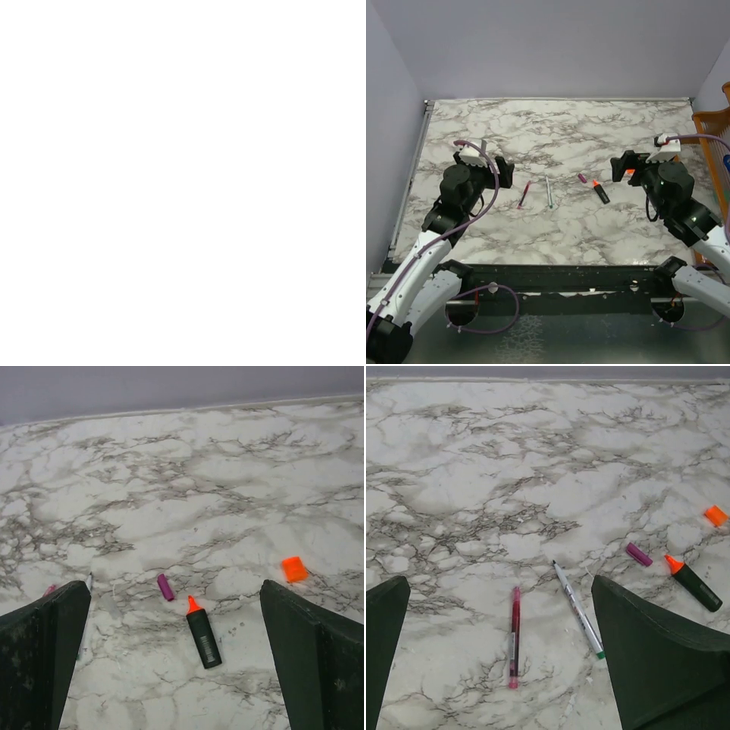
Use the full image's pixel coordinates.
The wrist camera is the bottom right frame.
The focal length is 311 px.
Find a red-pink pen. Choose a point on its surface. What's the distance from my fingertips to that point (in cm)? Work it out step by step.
Where the fingertips would meet: at (500, 583), depth ≈ 14.9 cm
Red-pink pen: at (514, 635), depth ≈ 35.5 cm
Forward = object depth - fingertip depth = 35.5 - 14.9 = 20.6 cm
Right of the fingertips ≈ 0.7 cm
Down from the fingertips ≈ 8.6 cm
Distance = sqrt(forward^2 + right^2 + down^2) = sqrt(20.6^2 + 0.7^2 + 8.6^2) = 22.3 cm
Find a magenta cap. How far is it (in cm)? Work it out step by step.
Pixel: (638, 554)
Edges: (626, 545), (649, 565)
Apparent size = sqrt((649 - 626)^2 + (565 - 545)^2) = 30 px
True size ≈ 4.2 cm
Depth = focal length * true size / apparent size = 311 * 4.2 / 30 = 43.5 cm
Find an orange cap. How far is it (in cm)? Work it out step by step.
Pixel: (715, 515)
Edges: (708, 508), (723, 523)
Apparent size = sqrt((723 - 708)^2 + (523 - 508)^2) = 21 px
True size ≈ 3.4 cm
Depth = focal length * true size / apparent size = 311 * 3.4 / 21 = 50.4 cm
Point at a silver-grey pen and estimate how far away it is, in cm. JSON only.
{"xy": [577, 608], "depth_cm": 38.4}
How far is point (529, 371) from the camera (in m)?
0.612
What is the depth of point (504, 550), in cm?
41.3
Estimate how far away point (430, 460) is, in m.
0.462
